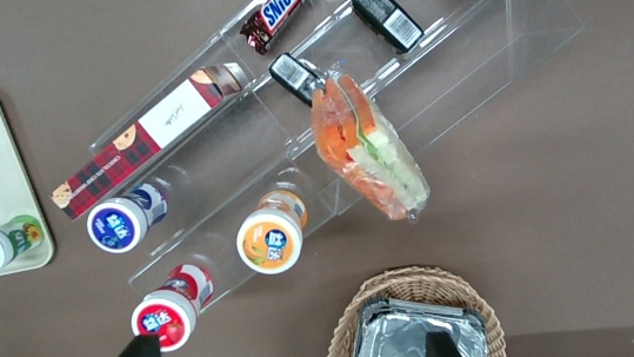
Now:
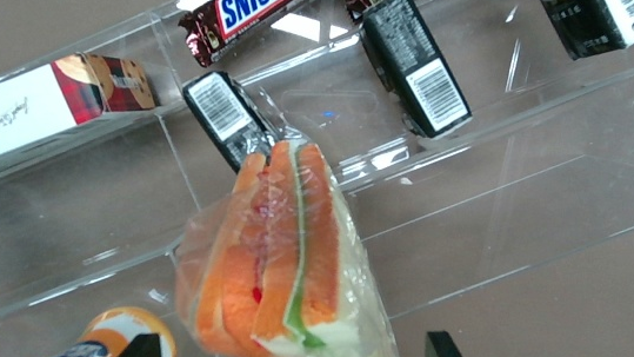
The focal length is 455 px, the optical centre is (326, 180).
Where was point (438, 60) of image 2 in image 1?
[397, 10]
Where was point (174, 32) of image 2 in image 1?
[237, 38]
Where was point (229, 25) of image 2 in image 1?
[271, 24]
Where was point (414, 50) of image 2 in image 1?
[383, 8]
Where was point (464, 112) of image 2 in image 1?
[419, 33]
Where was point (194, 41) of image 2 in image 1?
[253, 41]
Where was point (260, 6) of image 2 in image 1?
[286, 6]
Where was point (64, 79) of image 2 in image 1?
[197, 85]
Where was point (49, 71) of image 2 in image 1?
[189, 82]
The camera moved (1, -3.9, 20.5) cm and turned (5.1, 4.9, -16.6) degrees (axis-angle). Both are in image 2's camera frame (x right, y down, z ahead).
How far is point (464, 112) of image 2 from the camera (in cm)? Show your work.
Same point in image 1: (419, 33)
Lens distortion: small
Corrected for the turn = (419, 33) rotated by (-5.1, -4.9, 16.6) degrees = (409, 104)
Shift in x = 409 − 464 = -55 px
Pixels from centre = 409 − 326 = 83 px
Depth = (focal length × move right − pixels from centre × move ahead) / shift = (455 × 1 − 83 × 20.5) / (-55) = (455 − 1701.5) / (-55) = -1246.5 / (-55) = 22.7 cm
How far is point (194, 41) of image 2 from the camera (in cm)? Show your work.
Same point in image 1: (253, 41)
Lens distortion: small
Corrected for the turn = (253, 41) rotated by (-5.1, -4.9, 16.6) degrees = (252, 62)
Shift in x = 252 − 194 = 58 px
Pixels from centre = 252 − 326 = -74 px
Depth = (focal length × move right − pixels from centre × move ahead) / shift = (455 × 1 − (-74) × 20.5) / 58 = (455 − (-1517)) / 58 = 1972 / 58 = 34.0 cm
